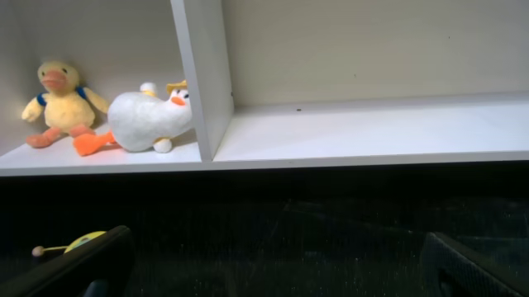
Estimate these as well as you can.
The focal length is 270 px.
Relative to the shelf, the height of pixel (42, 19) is 162 millimeters.
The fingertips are 86 millimeters off the shelf.
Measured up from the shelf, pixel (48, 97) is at 57 millimeters.
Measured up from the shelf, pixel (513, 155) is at 0 millimeters.
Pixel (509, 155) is 0 millimeters above the shelf.
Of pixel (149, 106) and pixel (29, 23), pixel (29, 23) is higher.
